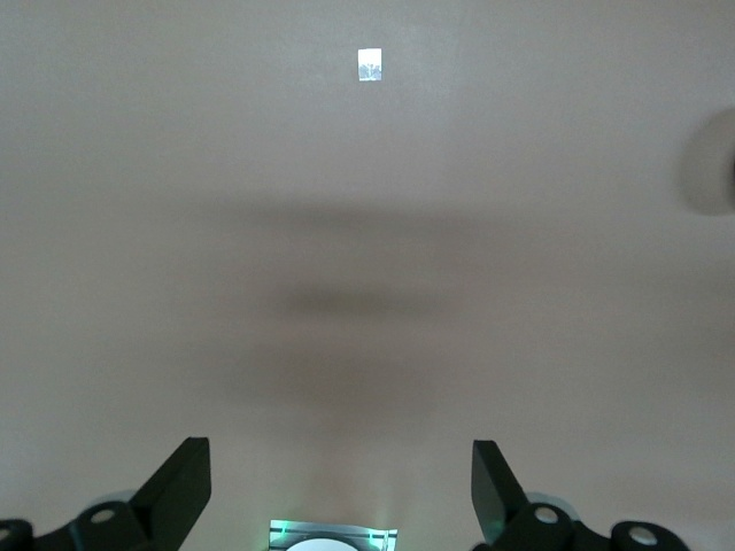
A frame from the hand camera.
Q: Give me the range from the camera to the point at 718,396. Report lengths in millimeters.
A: 607 mm
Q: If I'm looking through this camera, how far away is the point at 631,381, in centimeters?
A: 60.0 cm
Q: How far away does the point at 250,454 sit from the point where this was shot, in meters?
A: 0.645 m
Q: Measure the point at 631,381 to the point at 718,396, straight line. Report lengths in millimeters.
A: 127 mm
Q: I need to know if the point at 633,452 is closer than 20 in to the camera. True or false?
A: false
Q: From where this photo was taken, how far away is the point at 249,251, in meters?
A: 0.540 m
